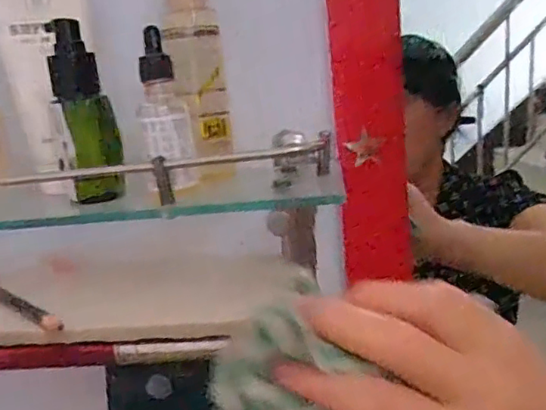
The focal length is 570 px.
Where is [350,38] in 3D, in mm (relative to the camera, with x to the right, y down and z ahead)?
(56, -120, 415)

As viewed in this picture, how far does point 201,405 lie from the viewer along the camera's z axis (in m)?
0.43

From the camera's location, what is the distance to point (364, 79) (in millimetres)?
420

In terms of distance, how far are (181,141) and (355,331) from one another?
171 millimetres

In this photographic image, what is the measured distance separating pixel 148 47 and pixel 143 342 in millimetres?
180

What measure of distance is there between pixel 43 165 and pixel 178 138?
11.2 centimetres

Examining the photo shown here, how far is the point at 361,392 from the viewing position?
0.23 m

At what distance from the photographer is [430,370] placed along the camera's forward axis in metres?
0.23

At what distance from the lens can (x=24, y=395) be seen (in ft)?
2.08

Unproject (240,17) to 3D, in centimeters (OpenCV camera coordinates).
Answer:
(-3.0, -17.3, 53.0)

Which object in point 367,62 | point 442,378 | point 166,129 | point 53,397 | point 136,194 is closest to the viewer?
point 442,378

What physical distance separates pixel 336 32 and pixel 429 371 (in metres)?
0.27

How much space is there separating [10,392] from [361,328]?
1.748 feet

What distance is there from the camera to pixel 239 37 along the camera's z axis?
53.3cm

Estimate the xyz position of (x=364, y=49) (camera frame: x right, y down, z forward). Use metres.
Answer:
(0.066, -0.112, 0.415)

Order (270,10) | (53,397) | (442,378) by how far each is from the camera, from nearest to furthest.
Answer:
(442,378) → (270,10) → (53,397)

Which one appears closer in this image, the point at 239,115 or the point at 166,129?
the point at 166,129

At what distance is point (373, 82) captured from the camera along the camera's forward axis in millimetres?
418

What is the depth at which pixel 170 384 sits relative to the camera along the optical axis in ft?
1.44

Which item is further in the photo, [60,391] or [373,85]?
[60,391]

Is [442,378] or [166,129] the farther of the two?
[166,129]

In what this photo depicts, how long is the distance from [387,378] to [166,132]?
193 mm

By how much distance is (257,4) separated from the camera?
1.713 ft
